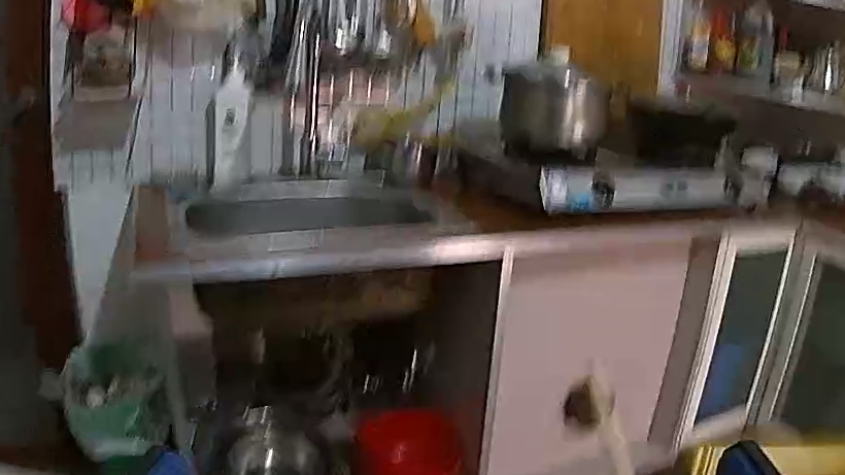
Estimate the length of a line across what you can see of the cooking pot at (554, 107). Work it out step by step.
Actual span ≈ 22.9 cm
Opposite edges: (500, 105), (608, 109)
Span in the image = √((608 - 500)² + (109 - 105)²) = 108 px
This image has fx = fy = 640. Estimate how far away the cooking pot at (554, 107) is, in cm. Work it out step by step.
Distance = focal length × actual span / span in the image = 640 × 22.9 / 108 = 135.7 cm
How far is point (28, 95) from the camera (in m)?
1.123
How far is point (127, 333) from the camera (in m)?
1.397
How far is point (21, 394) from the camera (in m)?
1.323
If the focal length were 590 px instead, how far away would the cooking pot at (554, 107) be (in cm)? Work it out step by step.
Distance = focal length × actual span / span in the image = 590 × 22.9 / 108 = 125.1 cm
